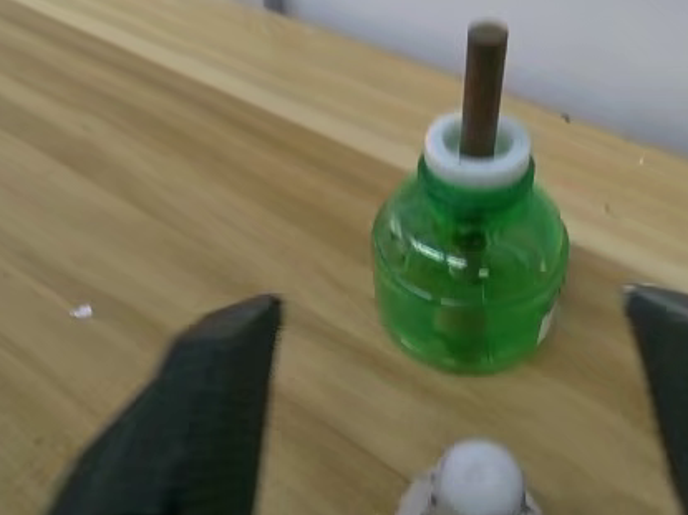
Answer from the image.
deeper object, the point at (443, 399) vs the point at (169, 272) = The point at (169, 272)
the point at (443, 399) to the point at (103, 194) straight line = 11.6 centimeters
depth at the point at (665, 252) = 16.4 centimeters
